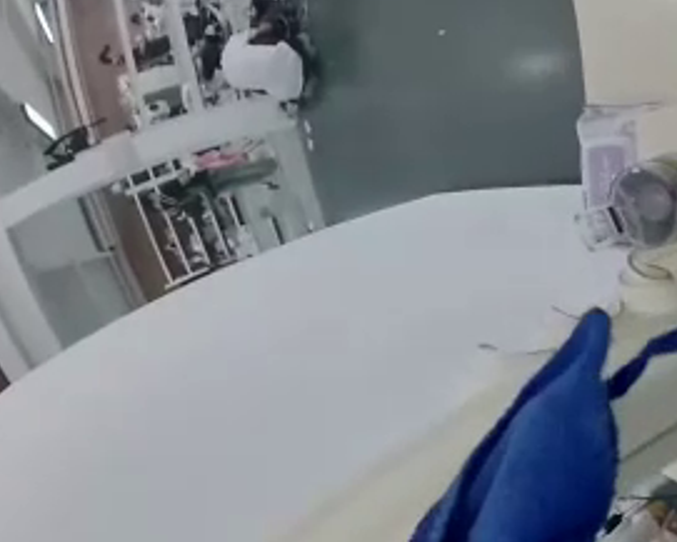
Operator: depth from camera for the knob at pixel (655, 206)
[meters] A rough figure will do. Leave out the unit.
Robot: 0.19
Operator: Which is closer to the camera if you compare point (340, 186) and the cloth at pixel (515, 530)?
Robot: cloth at pixel (515, 530)
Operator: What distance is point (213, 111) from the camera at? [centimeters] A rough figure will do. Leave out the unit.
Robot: 308
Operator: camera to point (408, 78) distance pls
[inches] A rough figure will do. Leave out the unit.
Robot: 77
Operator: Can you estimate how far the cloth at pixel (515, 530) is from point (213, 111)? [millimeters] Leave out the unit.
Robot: 3430
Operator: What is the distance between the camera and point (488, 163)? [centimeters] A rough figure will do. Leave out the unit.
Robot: 162
